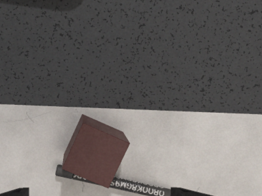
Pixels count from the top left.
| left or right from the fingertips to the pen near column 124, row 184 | right |
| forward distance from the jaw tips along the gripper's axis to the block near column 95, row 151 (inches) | 3.0 |
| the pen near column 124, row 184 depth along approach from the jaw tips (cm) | 10.3 |
